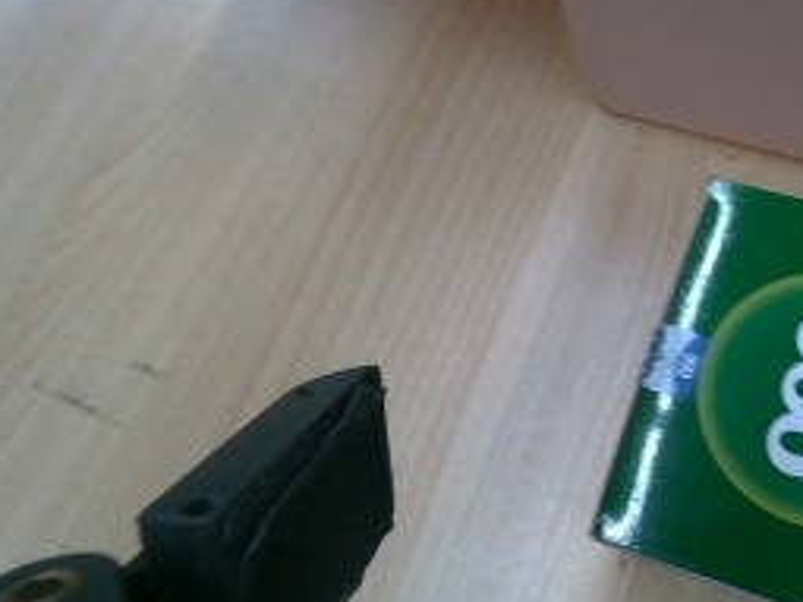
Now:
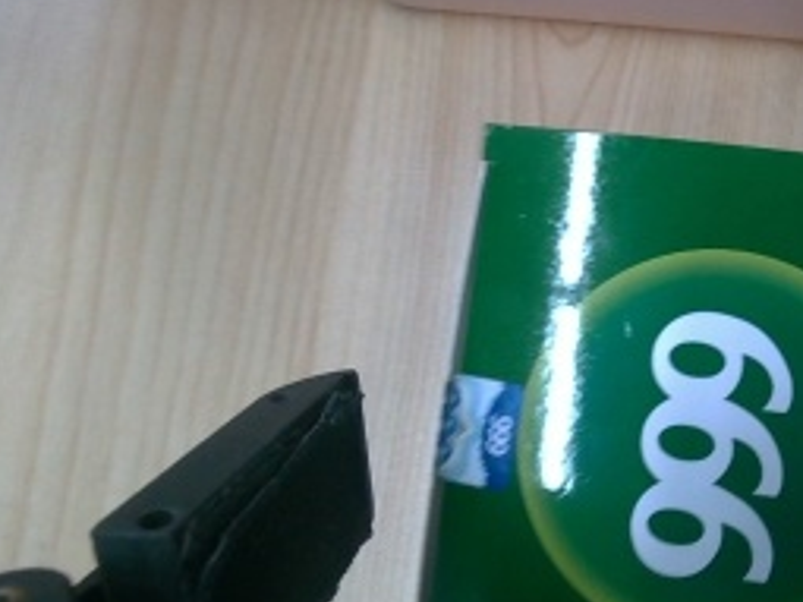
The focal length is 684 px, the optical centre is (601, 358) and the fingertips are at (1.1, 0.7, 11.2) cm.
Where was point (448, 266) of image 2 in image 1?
[612, 289]
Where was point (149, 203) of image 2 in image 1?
[393, 210]
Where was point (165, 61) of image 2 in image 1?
[429, 118]
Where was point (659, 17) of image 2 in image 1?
[798, 150]
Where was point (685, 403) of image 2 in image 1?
out of view
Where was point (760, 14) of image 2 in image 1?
out of view
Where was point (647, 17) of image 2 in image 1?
[789, 148]
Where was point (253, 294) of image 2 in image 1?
[454, 288]
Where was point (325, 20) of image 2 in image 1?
[551, 110]
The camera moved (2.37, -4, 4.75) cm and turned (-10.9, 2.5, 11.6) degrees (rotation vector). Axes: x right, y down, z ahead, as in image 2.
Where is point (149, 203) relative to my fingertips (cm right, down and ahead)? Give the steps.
Match in image 1: (393, 210)
Lens distortion: small
Corrected for the turn = (393, 210) rotated by (10.9, -2.5, -11.6) degrees = (306, 116)
Parallax in x = 306 - 149 = 157 px
Pixels from centre = 306 - 601 = -295 px
Depth = (focal length × move right - pixels from centre × move ahead) / parallax = (684 × 2.37 - (-295) × 4.75) / 157 = (1621.08 - (-1401.25)) / 157 = 3022.33 / 157 = 19.3 cm
Right of the camera = (x - centre x) × depth / focal length = (149 - 601) × 19.3 / 684 = -12.8 cm
Down from the camera = (y - centre y) × depth / focal length = (203 - 358) × 19.3 / 684 = -4.4 cm
Offset = (right, down, depth) - fingertips = (-12.8, -4.4, 19.3) - (1.1, 0.7, 11.2) = (-13.9, -5.1, 8.1) cm
Is that point where the fingertips would close? no
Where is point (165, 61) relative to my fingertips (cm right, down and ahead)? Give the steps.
Match in image 1: (429, 118)
Lens distortion: small
Corrected for the turn = (429, 118) rotated by (10.9, -2.5, -11.6) degrees = (317, 4)
Parallax in x = 317 - 165 = 152 px
Pixels from centre = 317 - 601 = -284 px
Depth = (focal length × move right - pixels from centre × move ahead) / parallax = (684 × 2.37 - (-284) × 4.75) / 152 = (1621.08 - (-1349)) / 152 = 2970.08 / 152 = 19.5 cm
Right of the camera ≈ -12.6 cm
Down from the camera ≈ -8.6 cm
Offset = (right, down, depth) - fingertips = (-12.6, -8.6, 19.5) - (1.1, 0.7, 11.2) = (-13.7, -9.3, 8.3) cm
Is that point where the fingertips would close? no
